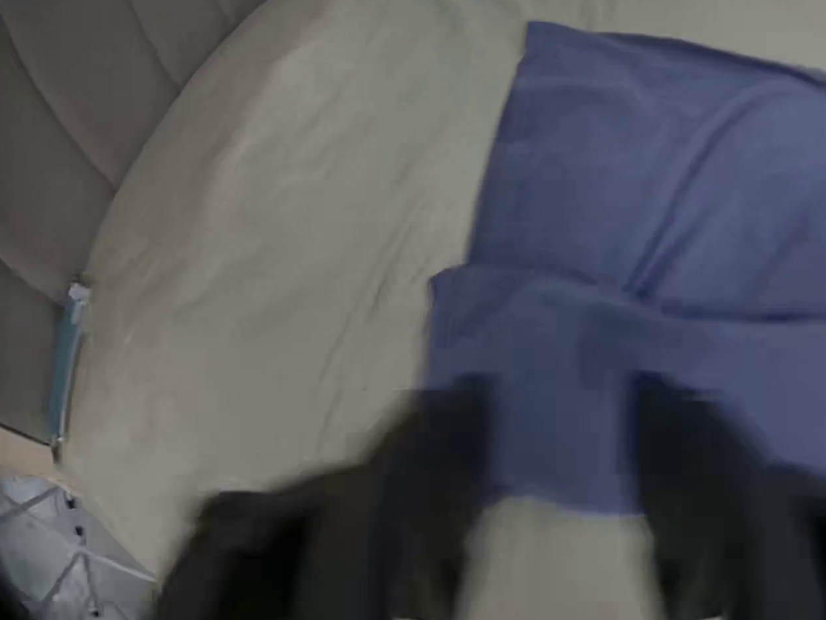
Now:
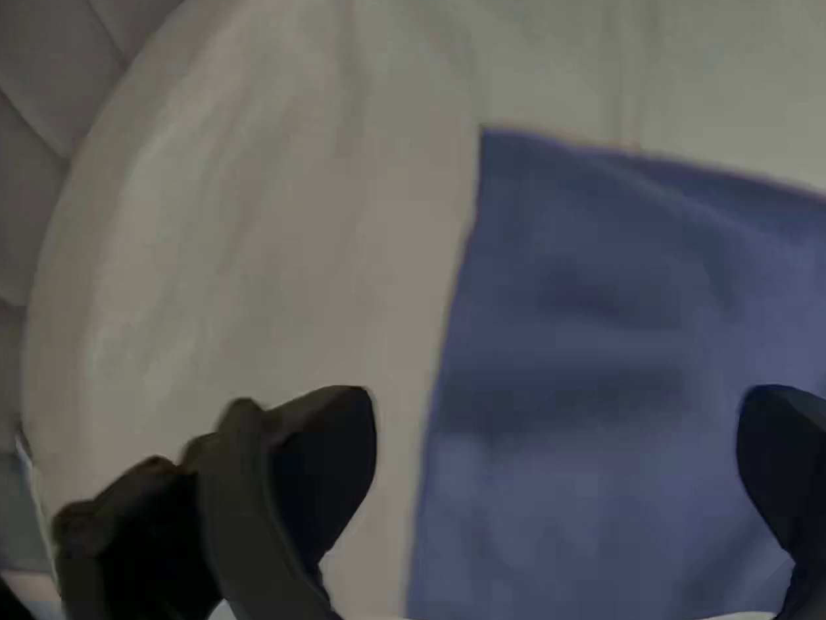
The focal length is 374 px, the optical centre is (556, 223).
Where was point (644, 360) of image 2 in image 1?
[613, 93]
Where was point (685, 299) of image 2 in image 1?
[631, 76]
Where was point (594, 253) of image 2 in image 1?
[585, 60]
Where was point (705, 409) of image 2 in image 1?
[647, 111]
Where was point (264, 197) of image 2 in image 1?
[407, 53]
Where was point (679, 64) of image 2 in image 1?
[628, 3]
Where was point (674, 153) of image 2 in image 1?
[623, 32]
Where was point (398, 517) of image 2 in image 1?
[490, 155]
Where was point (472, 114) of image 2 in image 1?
[522, 20]
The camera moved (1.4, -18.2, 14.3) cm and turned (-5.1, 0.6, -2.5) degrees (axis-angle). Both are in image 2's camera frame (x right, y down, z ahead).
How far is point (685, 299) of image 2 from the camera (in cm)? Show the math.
Same point in image 1: (631, 76)
Lens distortion: too large to triangulate
Depth ≈ 14.8 cm
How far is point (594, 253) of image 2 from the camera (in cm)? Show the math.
Same point in image 1: (585, 60)
Lens distortion: too large to triangulate
Depth ≈ 15.5 cm
